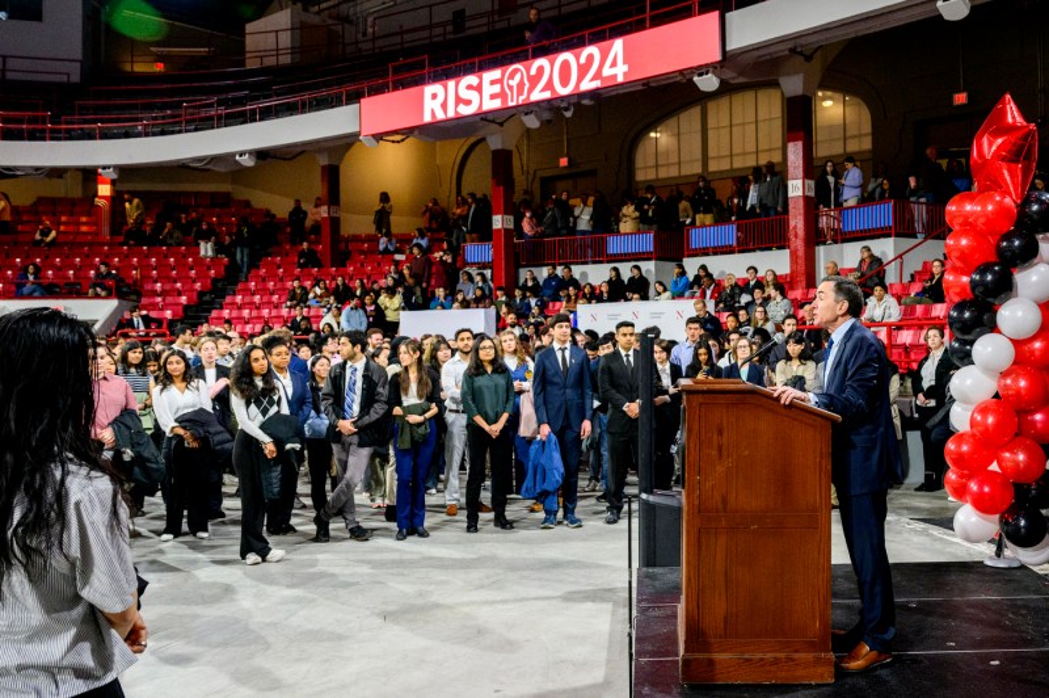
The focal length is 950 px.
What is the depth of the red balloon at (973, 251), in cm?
536.7
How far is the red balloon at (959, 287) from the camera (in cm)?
560.5
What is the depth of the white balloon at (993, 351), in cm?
510.9
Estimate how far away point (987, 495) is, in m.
5.051
